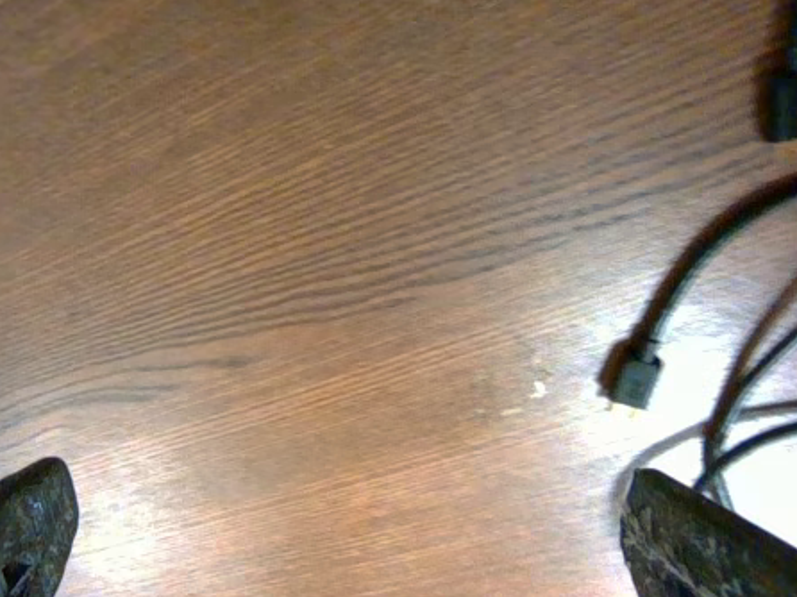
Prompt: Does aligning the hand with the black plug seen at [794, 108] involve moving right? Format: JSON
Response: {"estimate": true}

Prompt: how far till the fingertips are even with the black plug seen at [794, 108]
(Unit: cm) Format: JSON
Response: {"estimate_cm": 11.7}

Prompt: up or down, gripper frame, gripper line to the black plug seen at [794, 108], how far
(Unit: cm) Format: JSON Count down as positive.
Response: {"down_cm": -4.6}

